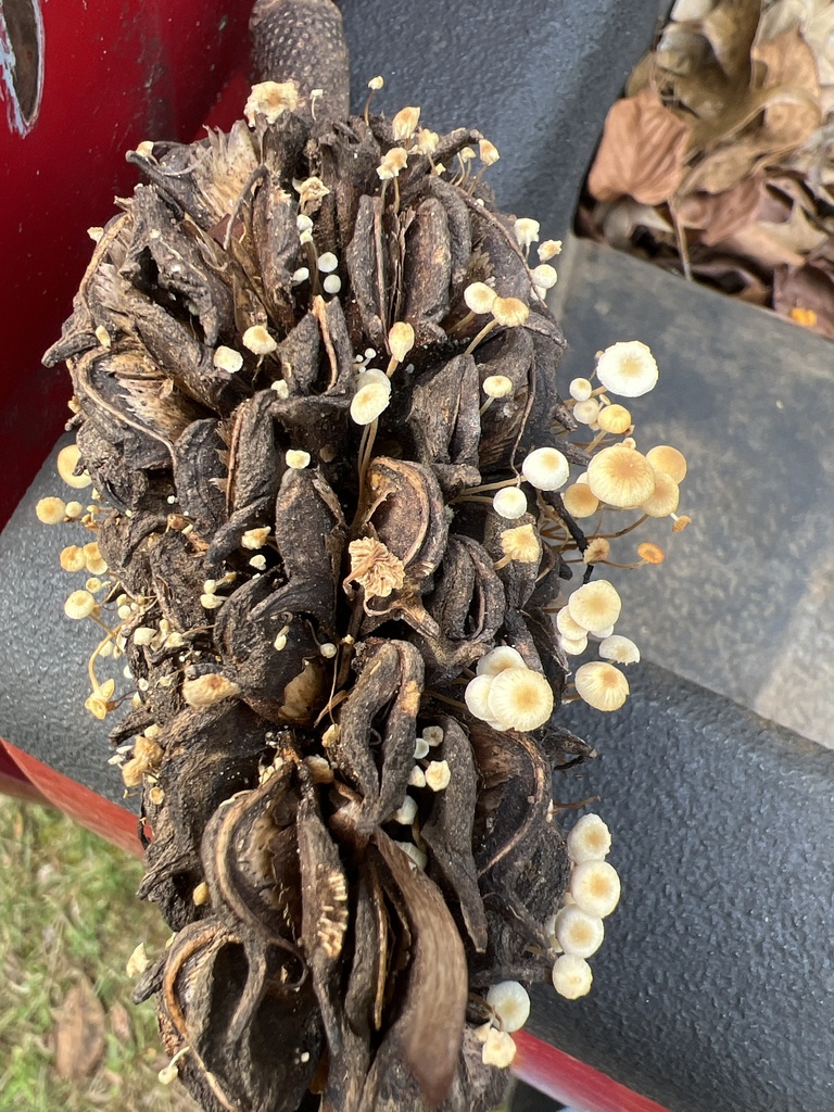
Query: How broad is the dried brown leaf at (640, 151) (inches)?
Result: Roughly 1.5 in
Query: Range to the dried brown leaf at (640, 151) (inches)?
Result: Roughly 16.2 in
